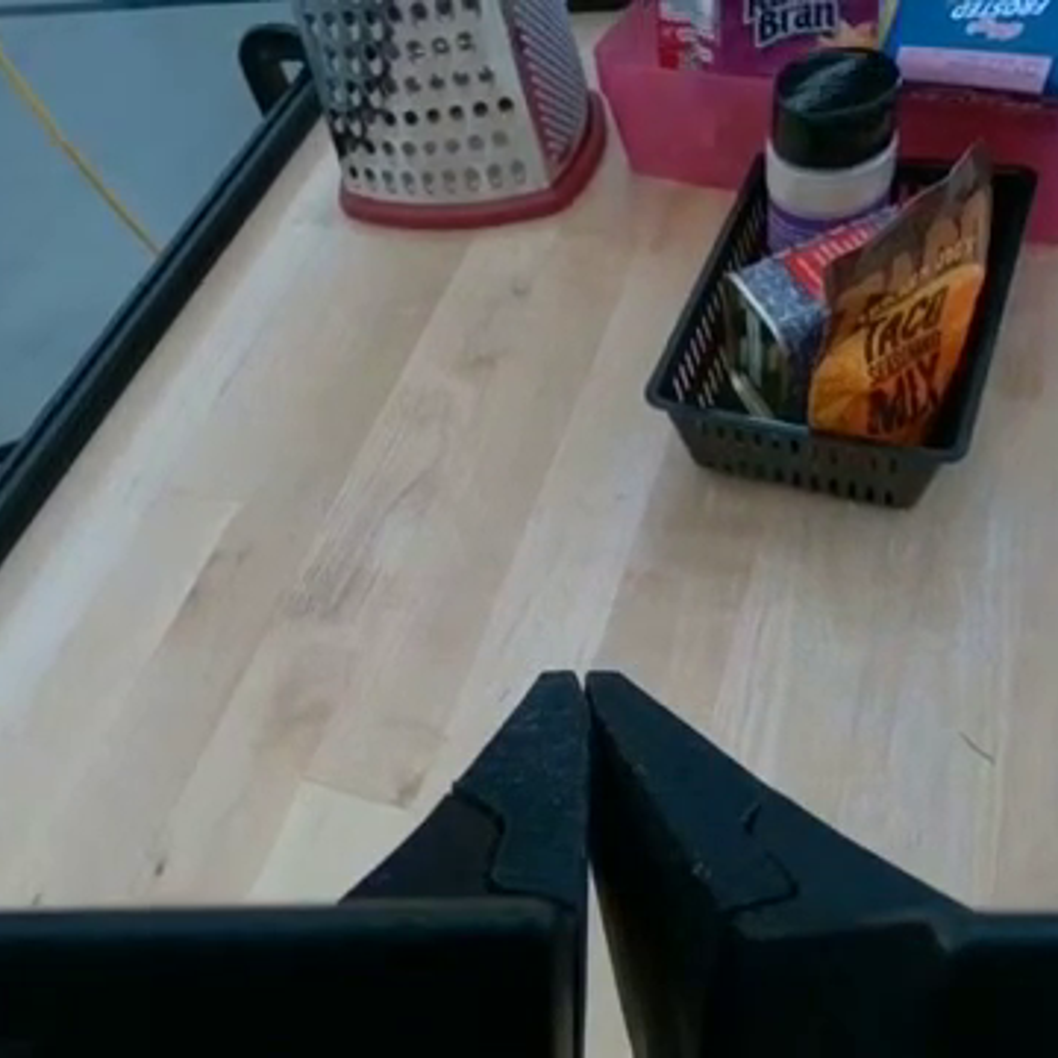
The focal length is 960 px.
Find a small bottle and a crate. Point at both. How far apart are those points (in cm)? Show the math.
Small bottle: pixel (836, 89), depth ≈ 33.8 cm
Crate: pixel (762, 451), depth ≈ 35.6 cm
Offset in the image plane ≈ 13.0 cm
Depth offset = 35.6 - 33.8 = 1.8 cm
Distance = √(offset in the image plane² + depth offset²) = √(13.0² + 1.8²) = 13.1 cm
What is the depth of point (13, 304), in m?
2.12
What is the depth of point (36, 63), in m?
2.87
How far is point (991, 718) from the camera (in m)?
0.31
